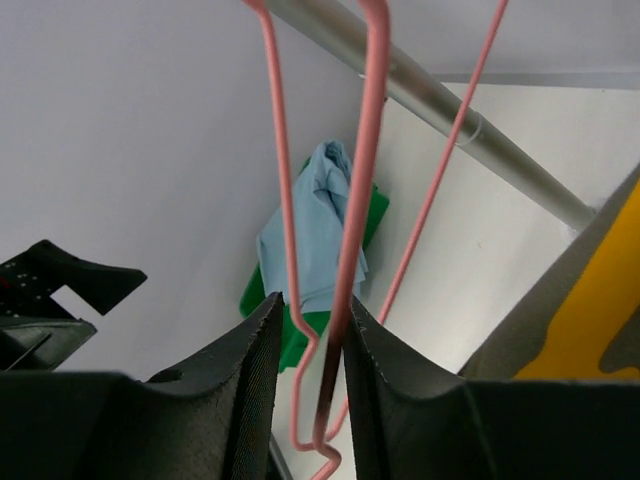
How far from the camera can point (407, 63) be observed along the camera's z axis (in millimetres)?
195

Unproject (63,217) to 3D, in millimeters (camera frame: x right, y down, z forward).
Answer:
(-436, -44, 660)

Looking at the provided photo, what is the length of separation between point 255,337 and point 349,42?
14.2cm

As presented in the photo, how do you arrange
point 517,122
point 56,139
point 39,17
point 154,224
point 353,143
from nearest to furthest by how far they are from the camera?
point 517,122 < point 39,17 < point 56,139 < point 154,224 < point 353,143

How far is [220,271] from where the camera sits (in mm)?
829

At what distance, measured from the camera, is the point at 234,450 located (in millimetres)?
64

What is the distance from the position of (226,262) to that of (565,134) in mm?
634

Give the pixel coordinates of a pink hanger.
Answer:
(367, 151)

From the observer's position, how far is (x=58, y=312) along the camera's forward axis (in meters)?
0.387

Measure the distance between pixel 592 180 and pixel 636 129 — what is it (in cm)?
6.1

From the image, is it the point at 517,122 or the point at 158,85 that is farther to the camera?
the point at 158,85

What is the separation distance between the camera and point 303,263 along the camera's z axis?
63.5 centimetres

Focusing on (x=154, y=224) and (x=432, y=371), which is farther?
(x=154, y=224)

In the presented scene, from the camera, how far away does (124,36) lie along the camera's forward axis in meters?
0.604

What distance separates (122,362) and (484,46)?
849 millimetres

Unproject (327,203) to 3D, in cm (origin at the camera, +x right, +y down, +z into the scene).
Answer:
(1.2, -6.1, 60.2)

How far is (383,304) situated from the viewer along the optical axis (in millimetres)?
606

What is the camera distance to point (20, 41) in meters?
0.555
